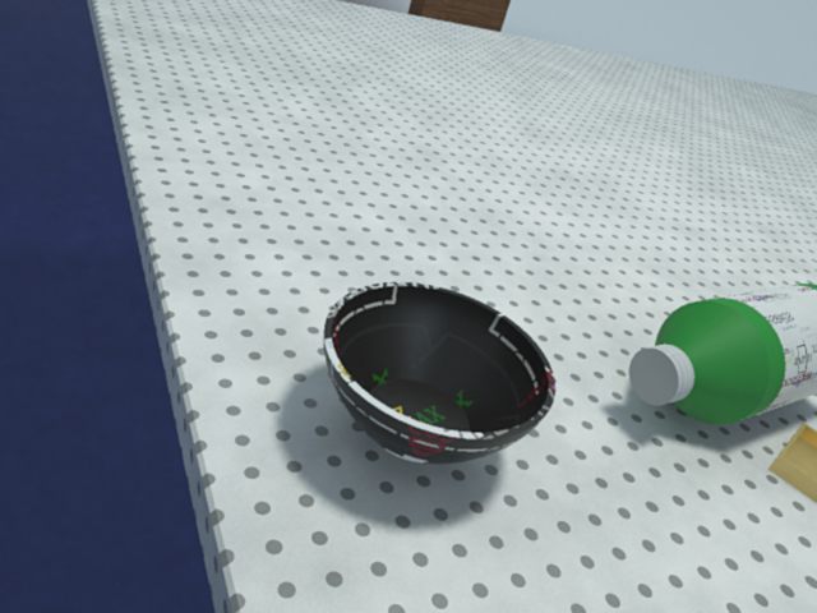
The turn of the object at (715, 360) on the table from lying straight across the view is 31°.
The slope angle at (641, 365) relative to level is 90°.
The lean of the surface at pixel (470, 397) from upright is 41°.
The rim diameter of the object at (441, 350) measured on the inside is 3.9 inches.
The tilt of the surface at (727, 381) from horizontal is 72°.
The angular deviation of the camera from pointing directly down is 57°.
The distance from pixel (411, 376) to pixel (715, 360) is 6.2 inches.
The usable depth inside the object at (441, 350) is 1.6 inches.
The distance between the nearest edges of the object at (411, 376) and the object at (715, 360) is 2.7 inches.
